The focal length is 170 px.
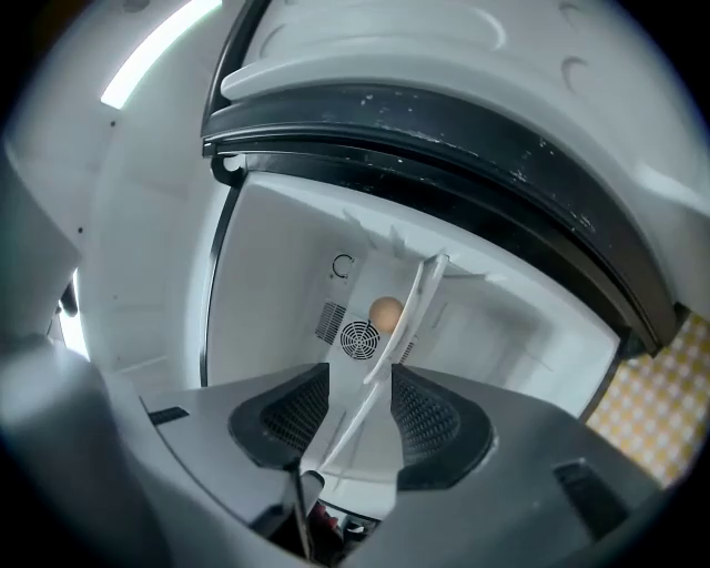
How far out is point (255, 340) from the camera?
0.24m

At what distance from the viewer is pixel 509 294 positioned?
0.13m

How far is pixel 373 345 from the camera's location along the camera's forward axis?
316mm

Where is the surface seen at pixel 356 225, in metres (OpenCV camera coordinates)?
(0.001, -0.056, 0.152)

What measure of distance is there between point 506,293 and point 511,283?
4.1 cm

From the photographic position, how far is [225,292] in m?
0.17

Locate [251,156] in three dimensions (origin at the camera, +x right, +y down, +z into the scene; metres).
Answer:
(-0.099, -0.121, 0.121)

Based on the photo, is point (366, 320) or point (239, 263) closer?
point (239, 263)

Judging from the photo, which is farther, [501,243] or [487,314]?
[487,314]

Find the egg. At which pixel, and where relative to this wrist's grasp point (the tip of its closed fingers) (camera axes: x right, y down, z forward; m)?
(384, 313), offset (0.037, -0.023, 0.070)

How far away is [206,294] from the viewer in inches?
6.09

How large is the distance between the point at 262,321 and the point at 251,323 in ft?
0.07

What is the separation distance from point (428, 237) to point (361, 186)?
2.30 inches

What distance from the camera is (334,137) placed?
0.201 feet

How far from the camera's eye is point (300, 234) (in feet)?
0.77

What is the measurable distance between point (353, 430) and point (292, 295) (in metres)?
0.23

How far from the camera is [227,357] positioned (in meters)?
0.20

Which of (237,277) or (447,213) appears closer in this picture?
(447,213)
